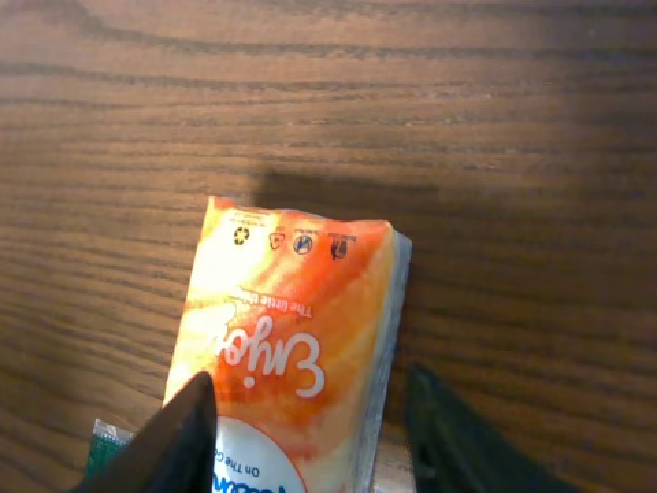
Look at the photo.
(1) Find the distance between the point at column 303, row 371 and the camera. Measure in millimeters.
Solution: about 93 millimeters
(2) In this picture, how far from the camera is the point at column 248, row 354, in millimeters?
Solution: about 96 millimeters
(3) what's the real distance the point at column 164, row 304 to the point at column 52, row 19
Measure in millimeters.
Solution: about 147 millimeters
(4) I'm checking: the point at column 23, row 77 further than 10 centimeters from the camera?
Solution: yep
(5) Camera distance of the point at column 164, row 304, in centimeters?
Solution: about 14.6 centimeters
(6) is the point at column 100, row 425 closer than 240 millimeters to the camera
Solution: yep
